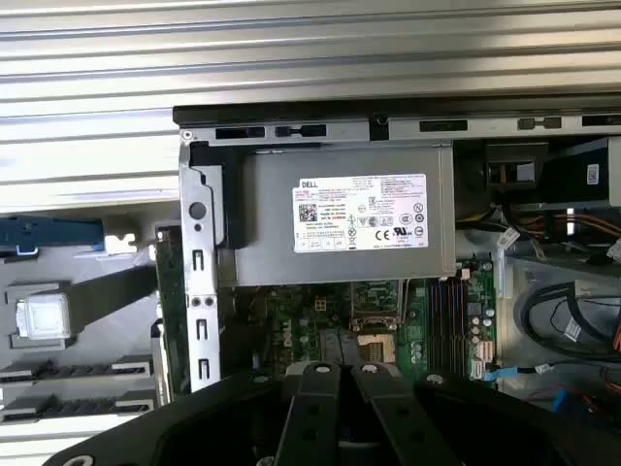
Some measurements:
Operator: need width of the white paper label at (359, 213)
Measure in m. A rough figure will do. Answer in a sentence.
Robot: The width of the white paper label at (359, 213) is 0.04 metres.
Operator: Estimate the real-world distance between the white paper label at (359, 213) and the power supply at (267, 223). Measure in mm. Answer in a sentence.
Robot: Measured in 3D, the distance from the white paper label at (359, 213) to the power supply at (267, 223) is 54 millimetres.
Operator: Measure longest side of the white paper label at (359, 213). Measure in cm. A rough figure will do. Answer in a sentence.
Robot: End to end, the white paper label at (359, 213) spans about 8 centimetres.
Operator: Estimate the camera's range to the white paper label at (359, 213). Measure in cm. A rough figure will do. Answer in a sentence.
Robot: The estimated depth of the white paper label at (359, 213) from the camera is 22 centimetres.
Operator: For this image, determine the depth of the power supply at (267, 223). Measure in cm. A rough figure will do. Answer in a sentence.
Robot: The camera is separated from the power supply at (267, 223) by 22 centimetres.
